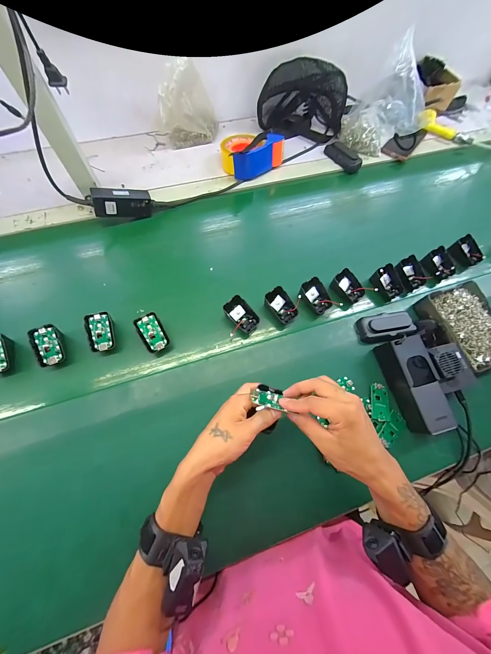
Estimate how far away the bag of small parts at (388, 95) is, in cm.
63.1
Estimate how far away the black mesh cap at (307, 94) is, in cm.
69.0
